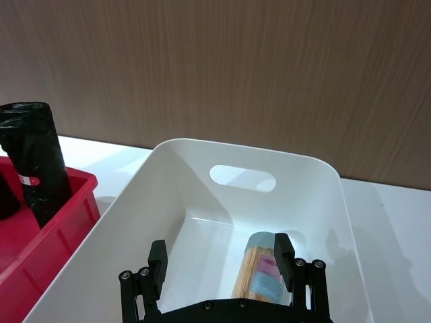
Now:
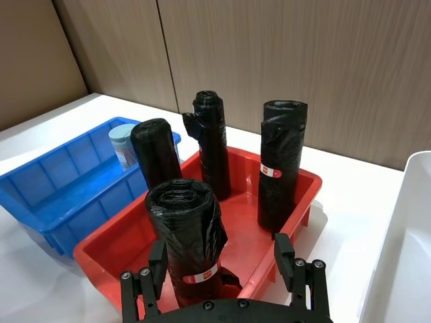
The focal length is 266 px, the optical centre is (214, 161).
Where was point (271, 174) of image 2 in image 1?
[29, 182]
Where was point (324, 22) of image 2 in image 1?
[93, 19]
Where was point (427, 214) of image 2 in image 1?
[194, 193]
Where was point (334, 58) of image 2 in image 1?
[114, 55]
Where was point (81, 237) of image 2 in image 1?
out of view
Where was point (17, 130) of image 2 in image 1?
out of view
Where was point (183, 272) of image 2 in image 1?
out of view
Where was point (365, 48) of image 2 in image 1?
[136, 45]
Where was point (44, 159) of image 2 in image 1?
out of view
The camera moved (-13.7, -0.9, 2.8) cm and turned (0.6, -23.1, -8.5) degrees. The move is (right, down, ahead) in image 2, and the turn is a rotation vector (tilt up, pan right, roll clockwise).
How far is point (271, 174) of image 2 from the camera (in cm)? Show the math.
Same point in image 1: (29, 182)
Lens distortion: small
Without the rotation = (29, 182) rotated by (-0.6, 23.1, 8.5) degrees = (157, 165)
Shift in x = 157 - 271 = -114 px
Pixels from centre = 157 - 214 = -57 px
Depth = (focal length * move right - pixels from centre * move ahead) / shift = (266 * (-13.7) - (-57) * 2.8) / (-114) = (-3644.2 - (-159.6)) / (-114) = -3484.6 / (-114) = 30.6 cm
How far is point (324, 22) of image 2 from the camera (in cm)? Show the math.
Same point in image 1: (93, 19)
Lens distortion: small
Without the rotation = (93, 19) rotated by (-0.6, 23.1, 8.5) degrees = (227, 26)
Shift in x = 227 - 324 = -97 px
Pixels from centre = 227 - 214 = 13 px
Depth = (focal length * move right - pixels from centre * move ahead) / shift = (266 * (-13.7) - 13 * 2.8) / (-97) = (-3644.2 - 36.4) / (-97) = -3680.6 / (-97) = 37.9 cm
